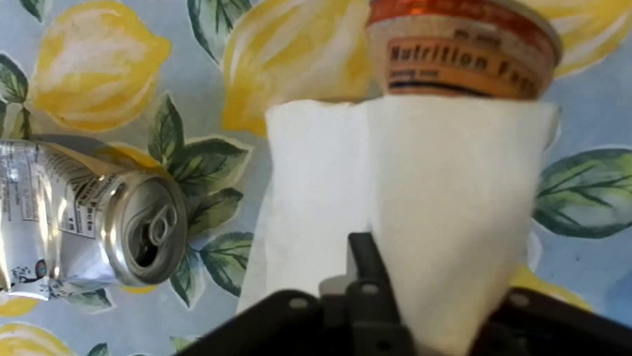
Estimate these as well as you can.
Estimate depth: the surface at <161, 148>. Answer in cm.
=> Approximately 27 centimeters.
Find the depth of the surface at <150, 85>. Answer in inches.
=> About 11 inches.
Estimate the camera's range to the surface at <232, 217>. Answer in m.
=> That's 0.26 meters.
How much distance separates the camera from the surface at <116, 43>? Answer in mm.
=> Close to 272 millimeters.
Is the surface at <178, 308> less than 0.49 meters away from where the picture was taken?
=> yes
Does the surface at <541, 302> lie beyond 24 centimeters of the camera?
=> no
